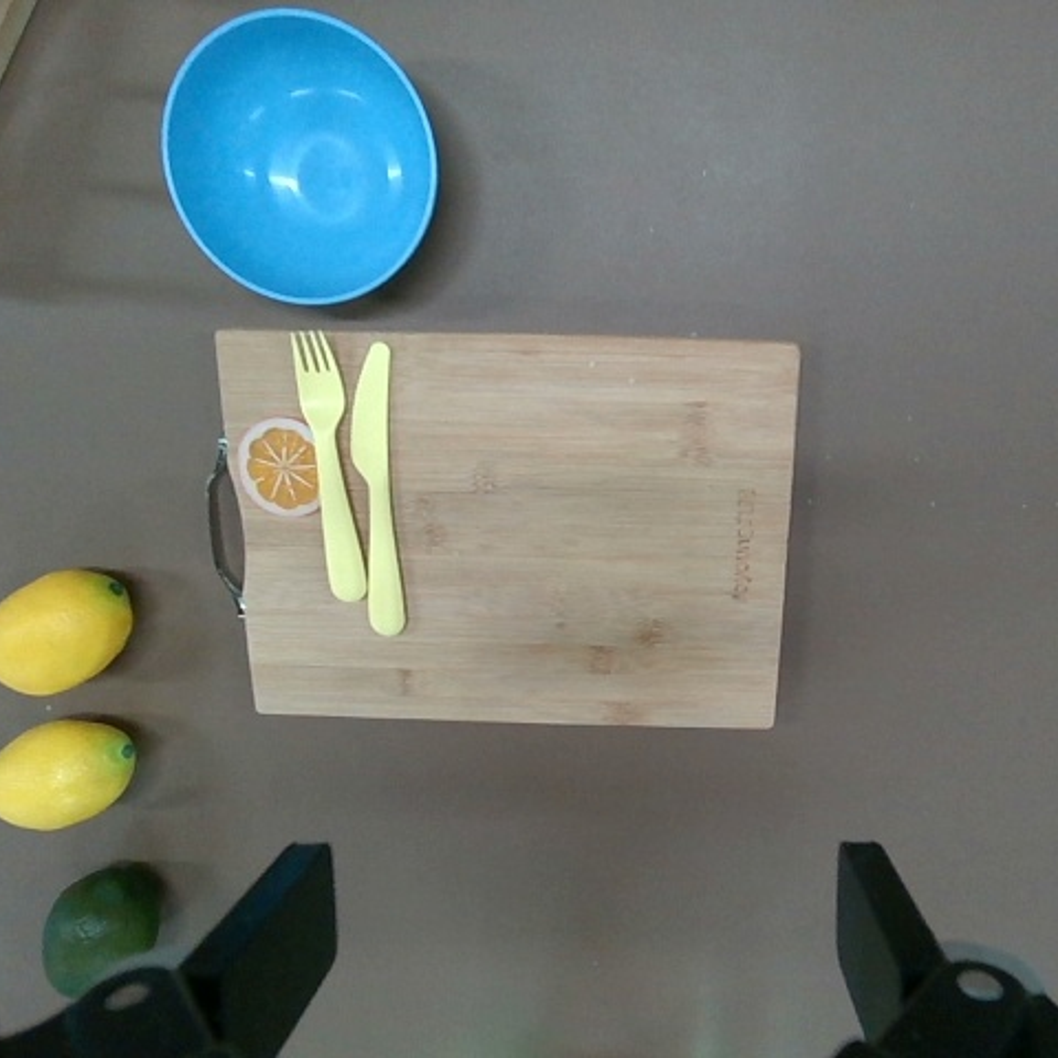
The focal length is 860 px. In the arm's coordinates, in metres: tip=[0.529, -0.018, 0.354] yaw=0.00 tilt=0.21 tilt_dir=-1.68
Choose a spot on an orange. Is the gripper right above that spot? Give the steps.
Orange: at (274, 452)
Spot straight below the gripper: (636, 469)
Error right in the image ≈ -0.208 m
Error up in the image ≈ 0.015 m
Image right, in the arm's axes = (cos(yaw), sin(yaw)) = (cos(0.00), sin(0.00)) = (1.000, 0.000)
Image up, in the arm's axes = (-sin(yaw), cos(yaw)) = (0.000, 1.000)
Move = error right · image right + error up · image up = -0.208 · (1.000, 0.000) + 0.015 · (0.000, 1.000) = (-0.208, 0.015) m
New position = tip + move = (0.529, -0.018) + (-0.208, 0.015) = (0.321, -0.003) m
Length of the move = √((-0.208)² + 0.015²) = 0.209 m
Lined up (within 0.02 m)? 0.209 ≥ 0.02, so no
